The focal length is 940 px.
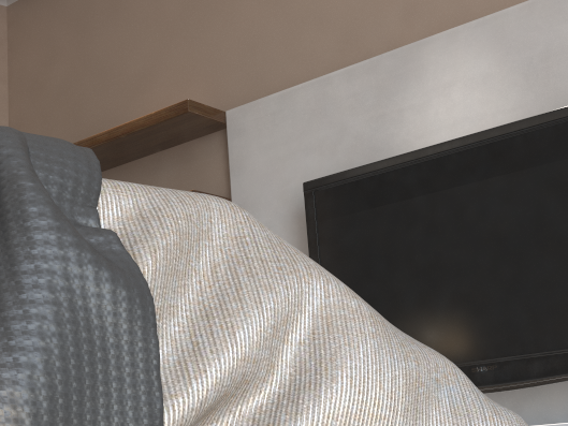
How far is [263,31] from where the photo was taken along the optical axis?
3.43m

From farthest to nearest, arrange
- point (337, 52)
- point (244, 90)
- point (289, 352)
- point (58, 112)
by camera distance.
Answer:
point (58, 112) > point (244, 90) > point (337, 52) > point (289, 352)

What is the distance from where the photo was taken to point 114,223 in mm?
595

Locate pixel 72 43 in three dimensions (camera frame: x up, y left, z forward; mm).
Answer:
(729, 909, 4115)

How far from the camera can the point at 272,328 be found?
23.3 inches

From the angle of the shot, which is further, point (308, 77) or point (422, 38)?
point (308, 77)

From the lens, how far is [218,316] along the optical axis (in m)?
0.58

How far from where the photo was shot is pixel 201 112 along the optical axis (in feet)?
10.9

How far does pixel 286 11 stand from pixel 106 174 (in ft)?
3.39

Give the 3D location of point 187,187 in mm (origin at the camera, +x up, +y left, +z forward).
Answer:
(96, 362, 3554)

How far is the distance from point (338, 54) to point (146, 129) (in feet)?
2.46

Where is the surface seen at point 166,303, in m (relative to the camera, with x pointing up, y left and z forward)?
(-0.05, 0.07, 0.57)

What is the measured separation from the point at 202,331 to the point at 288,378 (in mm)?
66

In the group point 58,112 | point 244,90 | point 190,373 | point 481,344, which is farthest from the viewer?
point 58,112

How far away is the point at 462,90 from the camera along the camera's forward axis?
283 cm

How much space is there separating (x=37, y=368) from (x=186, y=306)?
0.15 metres

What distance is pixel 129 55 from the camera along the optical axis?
3871 mm

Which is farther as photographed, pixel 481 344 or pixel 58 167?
pixel 481 344

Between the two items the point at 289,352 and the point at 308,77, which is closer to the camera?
the point at 289,352

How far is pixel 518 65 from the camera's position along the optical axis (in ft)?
8.95

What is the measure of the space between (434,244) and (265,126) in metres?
0.90

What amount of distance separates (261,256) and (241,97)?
9.35 ft

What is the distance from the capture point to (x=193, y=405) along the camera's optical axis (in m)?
0.52
